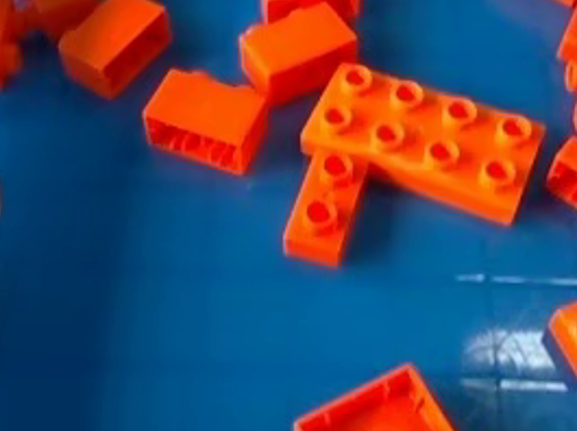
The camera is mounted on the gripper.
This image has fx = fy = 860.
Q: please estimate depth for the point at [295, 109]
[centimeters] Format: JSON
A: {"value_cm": 24.4}
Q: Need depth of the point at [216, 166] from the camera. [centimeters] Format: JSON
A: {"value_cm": 23.4}
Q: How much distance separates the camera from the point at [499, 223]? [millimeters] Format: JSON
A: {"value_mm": 226}
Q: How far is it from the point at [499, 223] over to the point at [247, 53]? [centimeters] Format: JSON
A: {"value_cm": 8.1}
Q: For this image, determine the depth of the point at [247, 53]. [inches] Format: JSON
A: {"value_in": 9.4}
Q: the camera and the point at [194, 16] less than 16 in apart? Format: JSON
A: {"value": true}
